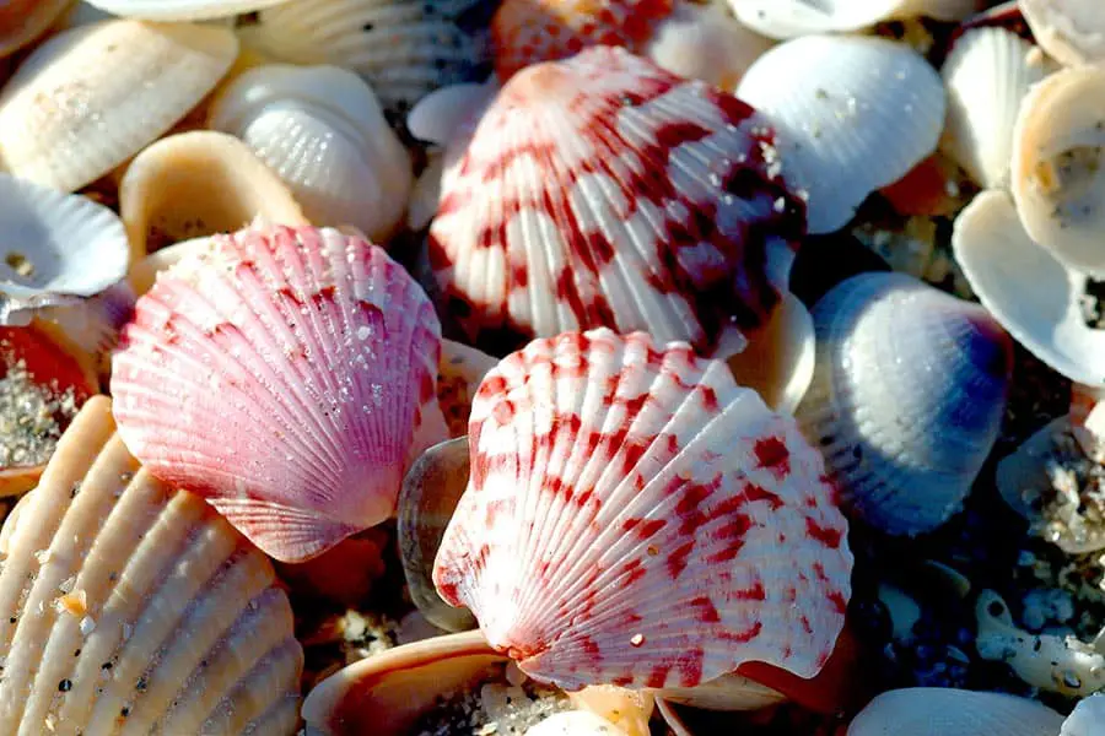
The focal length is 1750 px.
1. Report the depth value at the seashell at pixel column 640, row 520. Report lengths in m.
Maybe 0.122 metres.
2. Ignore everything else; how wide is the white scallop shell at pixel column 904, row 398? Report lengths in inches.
Maybe 0.8 inches.
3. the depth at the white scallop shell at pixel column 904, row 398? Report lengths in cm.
Maybe 14.1 centimetres.
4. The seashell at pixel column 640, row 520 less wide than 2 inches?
Yes.
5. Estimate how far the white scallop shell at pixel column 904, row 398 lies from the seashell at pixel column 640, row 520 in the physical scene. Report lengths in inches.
Close to 1.2 inches.
